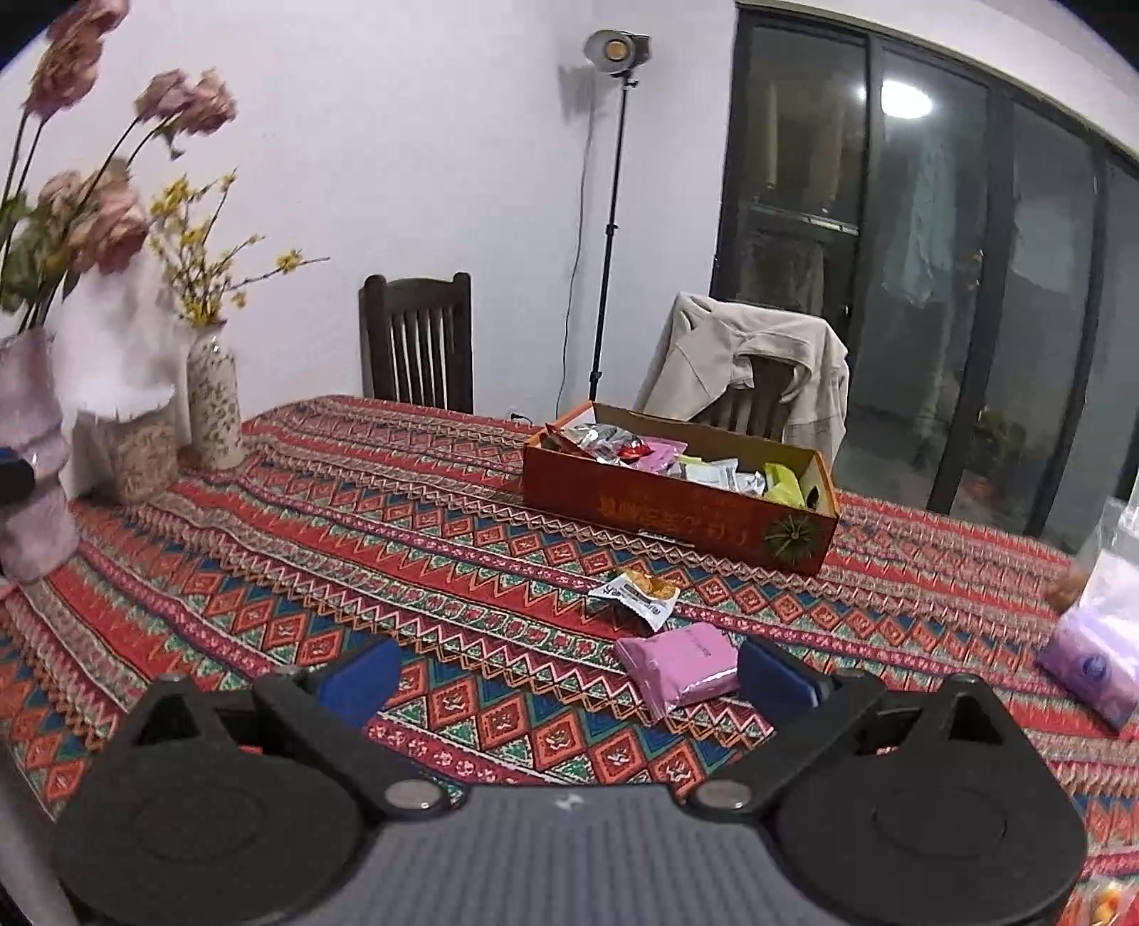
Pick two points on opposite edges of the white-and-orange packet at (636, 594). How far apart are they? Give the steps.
True span: about 5.5 cm
Edge pixels: (610, 580), (671, 612)
Span in the image = sqrt((671 - 610)^2 + (612 - 580)^2) = 69 px
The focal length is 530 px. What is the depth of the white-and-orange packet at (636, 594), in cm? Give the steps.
Depth = focal length * true span / span in the image = 530 * 5.5 / 69 = 42.2 cm
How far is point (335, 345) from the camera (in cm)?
90.4
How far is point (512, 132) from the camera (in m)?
1.24
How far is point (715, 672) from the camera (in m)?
0.32
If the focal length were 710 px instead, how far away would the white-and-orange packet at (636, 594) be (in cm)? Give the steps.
Depth = focal length * true span / span in the image = 710 * 5.5 / 69 = 56.6 cm
